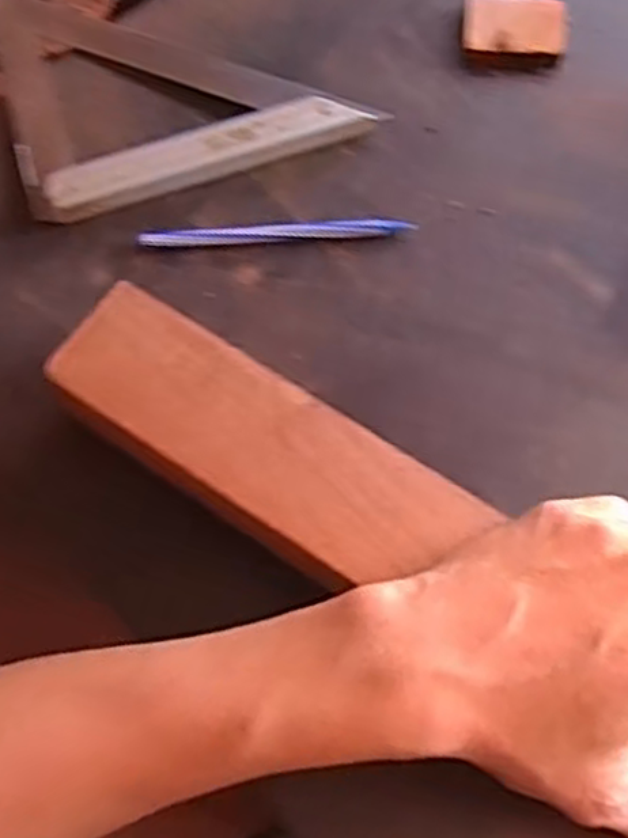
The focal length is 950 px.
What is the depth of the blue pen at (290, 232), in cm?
49.4
